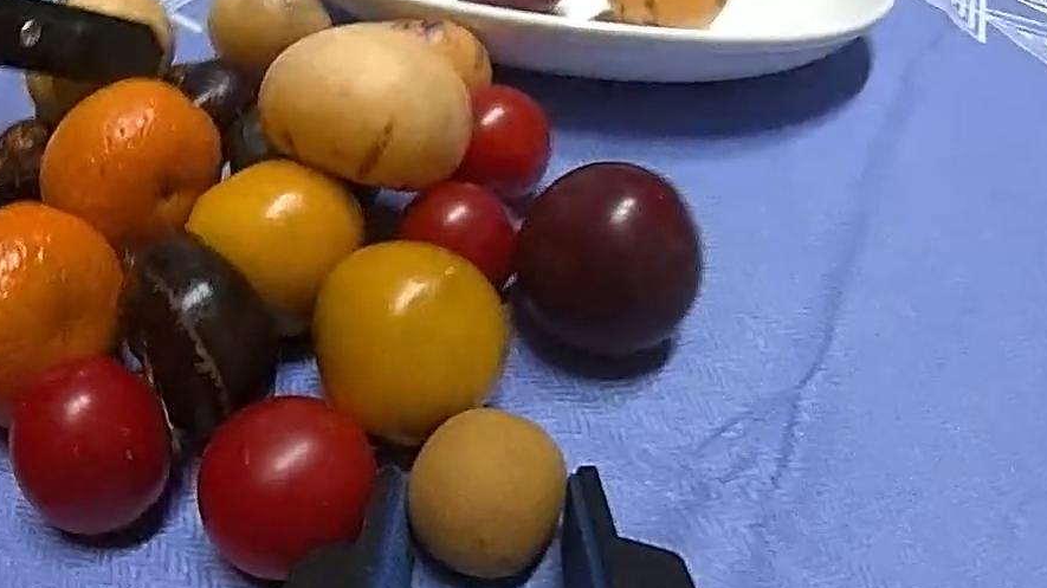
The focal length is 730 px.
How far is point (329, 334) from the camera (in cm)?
12.6
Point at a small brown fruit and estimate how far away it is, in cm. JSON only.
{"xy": [485, 495], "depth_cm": 10.7}
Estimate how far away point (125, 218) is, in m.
0.149
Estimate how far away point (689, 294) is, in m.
0.142
